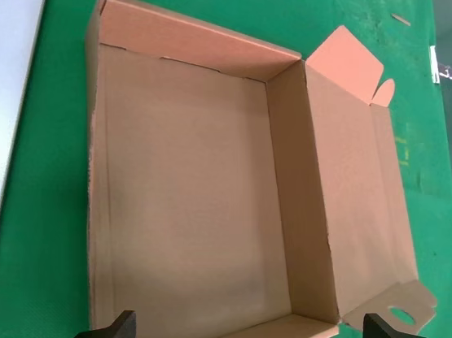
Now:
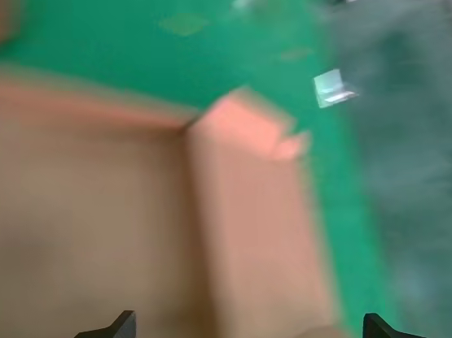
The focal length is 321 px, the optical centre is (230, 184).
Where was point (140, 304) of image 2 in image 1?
[235, 249]
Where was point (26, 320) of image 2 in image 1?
[135, 241]
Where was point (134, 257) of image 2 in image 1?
[234, 201]
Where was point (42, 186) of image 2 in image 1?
[159, 112]
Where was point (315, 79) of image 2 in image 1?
[425, 50]
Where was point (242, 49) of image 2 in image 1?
[356, 4]
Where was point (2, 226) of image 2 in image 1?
[122, 144]
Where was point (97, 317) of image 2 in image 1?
[196, 253]
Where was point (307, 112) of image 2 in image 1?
[412, 85]
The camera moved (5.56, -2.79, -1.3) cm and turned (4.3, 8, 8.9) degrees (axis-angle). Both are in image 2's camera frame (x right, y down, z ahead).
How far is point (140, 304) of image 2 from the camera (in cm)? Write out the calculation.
Same point in image 1: (235, 249)
Lens distortion: small
With the camera's turn undone = (235, 249) rotated by (-4.3, -8, -8.9) degrees = (202, 277)
Parallax in x = 202 − 140 = 62 px
Pixels from centre = 202 − 230 = -28 px
Depth = (focal length × move right − pixels from centre × move ahead) / parallax = (321 × 5.56 − (-28) × (-1.3)) / 62 = (1784.76 − 36.4) / 62 = 1748.36 / 62 = 28.2 cm
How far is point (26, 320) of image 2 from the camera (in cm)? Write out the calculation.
Same point in image 1: (135, 241)
Lens distortion: small
With the camera's turn undone = (135, 241) rotated by (-4.3, -8, -8.9) degrees = (95, 289)
Parallax in x = 95 − 26 = 69 px
Pixels from centre = 95 − 230 = -135 px
Depth = (focal length × move right − pixels from centre × move ahead) / parallax = (321 × 5.56 − (-135) × (-1.3)) / 69 = (1784.76 − 175.5) / 69 = 1609.26 / 69 = 23.3 cm
